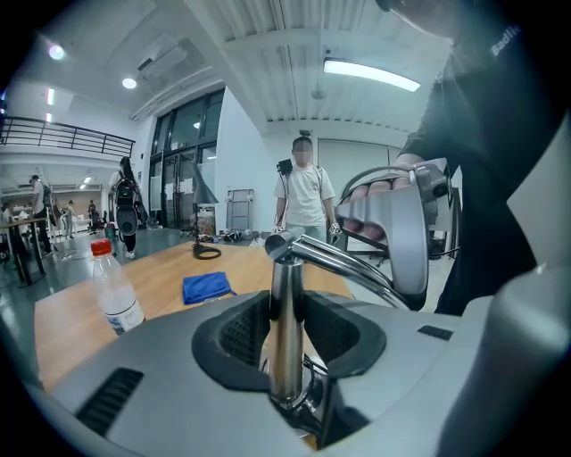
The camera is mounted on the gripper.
In terms of depth, which comes first from the camera: the surface at column 183, row 267 or the surface at column 173, row 238?
=> the surface at column 183, row 267
Of the surface at column 272, row 159 and the surface at column 331, row 195, which is a longer way from the camera?
=> the surface at column 272, row 159
Compute the depth difference, the surface at column 240, row 108 minus the surface at column 287, row 180. A rough figure will do.
=> 1.4 meters
From the surface at column 331, row 195, how far is the surface at column 173, row 238? A rough figure will do.
=> 3.5 meters
Could you estimate how far the surface at column 250, row 200 is from the camera? A rough figure will do.
=> 2.8 meters
Between the surface at column 272, row 159 and the surface at column 250, row 200, what's the distance? A rough figure will do.
=> 1.0 meters
